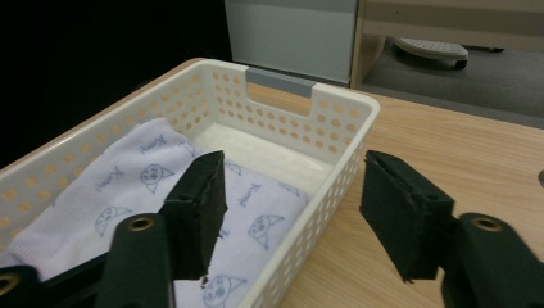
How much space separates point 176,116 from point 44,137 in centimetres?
75.4

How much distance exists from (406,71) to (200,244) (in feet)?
5.62

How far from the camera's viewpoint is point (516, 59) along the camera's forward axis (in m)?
1.52

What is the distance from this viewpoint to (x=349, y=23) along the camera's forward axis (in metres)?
1.20

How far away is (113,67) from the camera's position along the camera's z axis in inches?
36.16

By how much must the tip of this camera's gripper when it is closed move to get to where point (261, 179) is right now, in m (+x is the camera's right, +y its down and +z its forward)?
(-0.018, 0.016, 0.137)

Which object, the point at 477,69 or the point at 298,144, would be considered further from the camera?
the point at 477,69

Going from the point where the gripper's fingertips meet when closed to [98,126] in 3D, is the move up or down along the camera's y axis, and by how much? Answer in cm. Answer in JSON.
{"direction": "up", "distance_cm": 3.1}

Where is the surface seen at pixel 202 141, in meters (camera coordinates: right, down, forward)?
(-0.084, -0.014, 0.339)

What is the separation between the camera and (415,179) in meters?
0.08

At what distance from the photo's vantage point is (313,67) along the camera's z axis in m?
1.41

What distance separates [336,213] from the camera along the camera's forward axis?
24.9 cm

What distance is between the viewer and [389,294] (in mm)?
196

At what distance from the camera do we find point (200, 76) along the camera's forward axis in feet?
1.05

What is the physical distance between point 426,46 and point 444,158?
1508mm

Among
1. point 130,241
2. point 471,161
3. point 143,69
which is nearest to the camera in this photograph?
point 130,241

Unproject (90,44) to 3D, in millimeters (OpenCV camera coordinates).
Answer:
(-554, -335, 846)

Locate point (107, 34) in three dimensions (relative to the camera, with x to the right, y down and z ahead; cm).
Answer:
(-52.1, -37.9, 87.7)

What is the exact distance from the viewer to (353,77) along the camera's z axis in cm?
134.8

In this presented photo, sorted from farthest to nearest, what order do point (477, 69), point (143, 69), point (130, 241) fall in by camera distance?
1. point (477, 69)
2. point (143, 69)
3. point (130, 241)

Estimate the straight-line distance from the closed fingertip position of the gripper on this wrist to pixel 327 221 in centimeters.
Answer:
13.2

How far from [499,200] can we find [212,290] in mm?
254

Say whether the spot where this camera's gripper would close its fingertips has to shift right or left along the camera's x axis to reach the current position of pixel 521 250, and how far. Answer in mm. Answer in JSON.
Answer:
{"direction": "right", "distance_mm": 41}

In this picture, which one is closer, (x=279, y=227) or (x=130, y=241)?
(x=130, y=241)

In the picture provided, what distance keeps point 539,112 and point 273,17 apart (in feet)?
4.07

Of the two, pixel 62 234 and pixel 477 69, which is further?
pixel 477 69

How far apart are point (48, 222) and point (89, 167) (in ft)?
0.17
